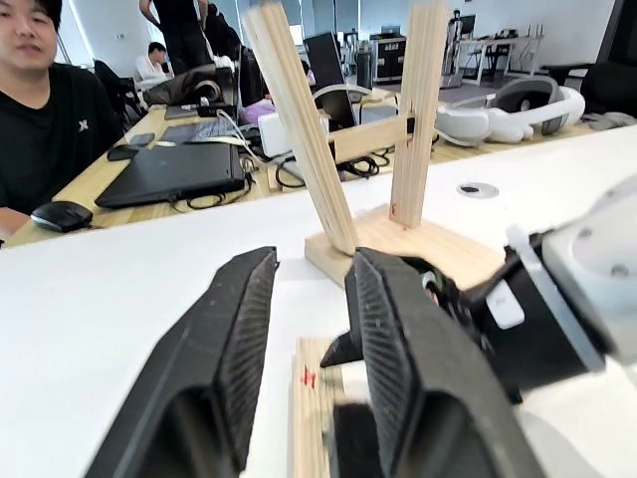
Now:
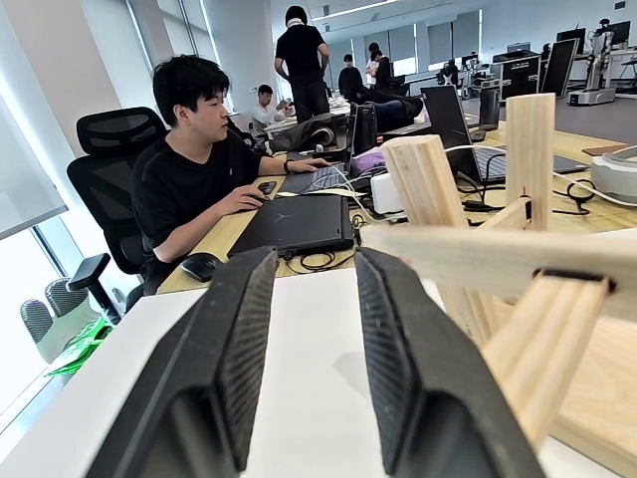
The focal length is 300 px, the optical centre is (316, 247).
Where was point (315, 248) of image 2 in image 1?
[202, 189]
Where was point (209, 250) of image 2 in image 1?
[71, 198]
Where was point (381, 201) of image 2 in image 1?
[270, 145]
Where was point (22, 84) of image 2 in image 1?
out of view
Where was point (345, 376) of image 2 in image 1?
hidden
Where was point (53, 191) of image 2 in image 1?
out of view
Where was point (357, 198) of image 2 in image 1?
[247, 146]
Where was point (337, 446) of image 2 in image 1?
hidden
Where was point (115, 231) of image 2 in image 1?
out of view
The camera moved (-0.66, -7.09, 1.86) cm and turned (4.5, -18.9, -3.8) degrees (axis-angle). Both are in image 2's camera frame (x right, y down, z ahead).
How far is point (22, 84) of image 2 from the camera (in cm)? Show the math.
Match in image 1: out of view, so can't triangulate
Estimated depth: about 113.5 cm
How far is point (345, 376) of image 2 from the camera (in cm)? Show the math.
Match in image 1: hidden, so can't triangulate
Estimated depth: about 31.8 cm
